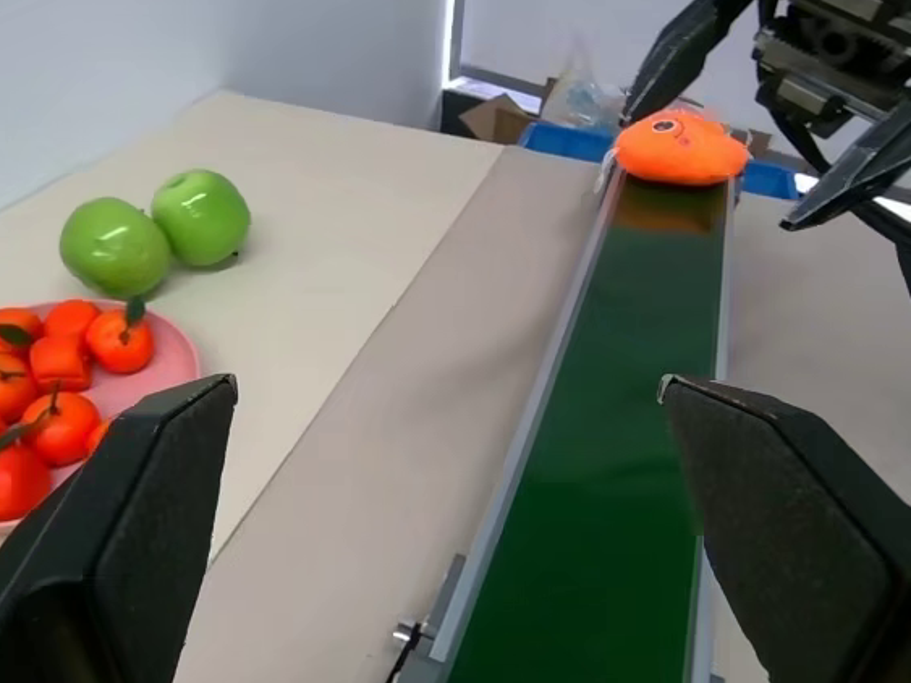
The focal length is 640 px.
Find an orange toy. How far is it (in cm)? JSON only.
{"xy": [680, 144], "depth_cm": 50.4}
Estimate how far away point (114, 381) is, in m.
0.410
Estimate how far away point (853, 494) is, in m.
0.067
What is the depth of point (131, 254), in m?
0.453
